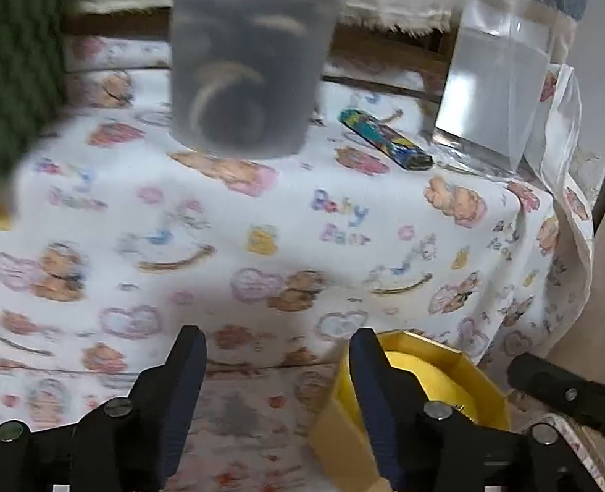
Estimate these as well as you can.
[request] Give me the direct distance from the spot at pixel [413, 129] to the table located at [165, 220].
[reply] 8.1 in
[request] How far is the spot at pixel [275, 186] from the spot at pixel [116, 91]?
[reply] 5.5 in
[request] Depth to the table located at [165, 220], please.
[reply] 6.5 in
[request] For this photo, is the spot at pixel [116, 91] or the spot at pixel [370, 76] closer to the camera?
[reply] the spot at pixel [116, 91]
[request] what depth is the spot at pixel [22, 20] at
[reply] 4.5 in
